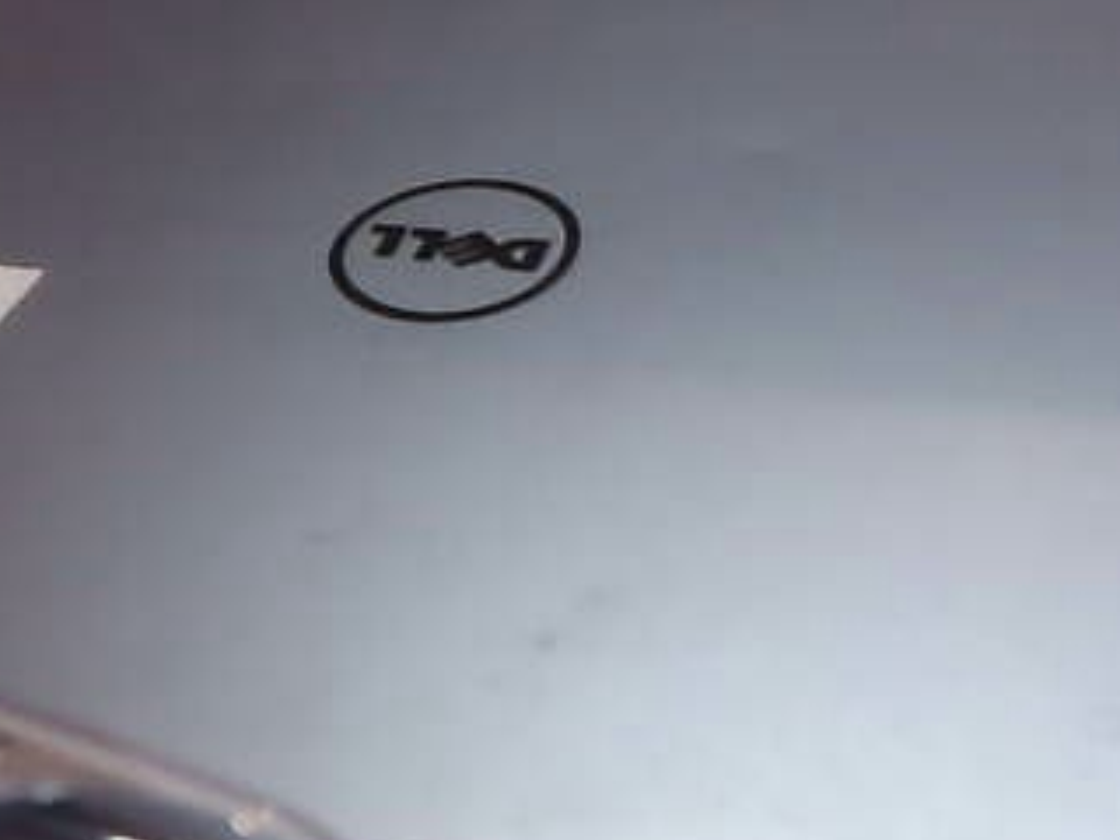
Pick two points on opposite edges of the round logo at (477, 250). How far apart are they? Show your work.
Actual size ≈ 3.9 cm
Endpoints: (330, 250), (575, 250)
Size in pixels = 575 - 330 = 245 px
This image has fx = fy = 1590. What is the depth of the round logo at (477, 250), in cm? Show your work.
Depth = focal length · actual size / size in pixels = 1590 · 3.9 / 245 = 25.3 cm
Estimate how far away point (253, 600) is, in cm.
20.0
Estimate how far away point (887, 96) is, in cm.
27.4
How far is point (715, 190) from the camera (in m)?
0.257
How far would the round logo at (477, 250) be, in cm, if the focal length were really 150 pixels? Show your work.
Depth = focal length · actual size / size in pixels = 150 · 3.9 / 245 = 2.4 cm
